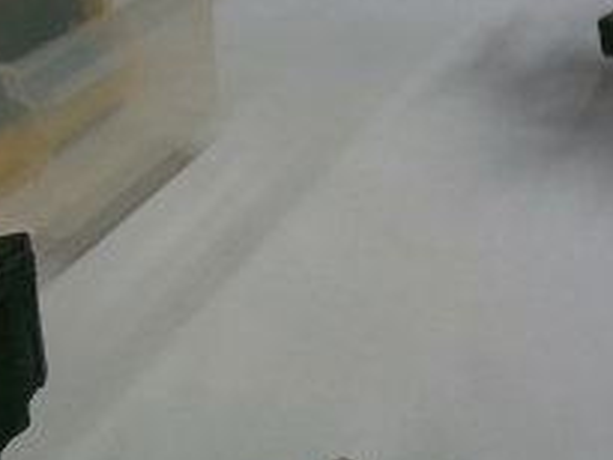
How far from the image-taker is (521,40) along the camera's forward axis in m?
0.446

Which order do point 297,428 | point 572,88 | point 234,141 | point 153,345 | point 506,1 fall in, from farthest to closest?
point 506,1
point 572,88
point 234,141
point 153,345
point 297,428

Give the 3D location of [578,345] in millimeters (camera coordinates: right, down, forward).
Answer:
(107, 45, 255)

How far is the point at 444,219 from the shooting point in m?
0.309

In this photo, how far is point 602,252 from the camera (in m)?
0.294

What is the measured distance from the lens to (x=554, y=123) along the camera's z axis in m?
0.370

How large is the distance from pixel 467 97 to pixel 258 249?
17.7 cm

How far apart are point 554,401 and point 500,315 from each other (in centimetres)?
4.2

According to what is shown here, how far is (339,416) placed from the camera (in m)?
0.230

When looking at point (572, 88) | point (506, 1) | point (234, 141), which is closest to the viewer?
point (234, 141)

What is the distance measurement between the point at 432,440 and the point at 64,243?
184mm

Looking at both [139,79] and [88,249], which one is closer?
[139,79]

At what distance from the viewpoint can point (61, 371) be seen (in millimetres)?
244

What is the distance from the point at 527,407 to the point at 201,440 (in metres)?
0.117

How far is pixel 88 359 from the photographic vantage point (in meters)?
0.248

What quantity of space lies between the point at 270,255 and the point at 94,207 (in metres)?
0.079

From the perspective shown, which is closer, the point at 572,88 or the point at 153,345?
the point at 153,345

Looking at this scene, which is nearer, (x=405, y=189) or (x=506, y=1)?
(x=405, y=189)

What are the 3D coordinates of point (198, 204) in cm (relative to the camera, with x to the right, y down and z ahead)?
(-5.3, -1.2, 31.8)

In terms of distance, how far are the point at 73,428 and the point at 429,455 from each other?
0.124m

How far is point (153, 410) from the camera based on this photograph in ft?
0.761

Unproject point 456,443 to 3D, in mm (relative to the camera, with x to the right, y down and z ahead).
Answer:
(51, 74, 223)

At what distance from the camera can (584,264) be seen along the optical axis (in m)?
0.287
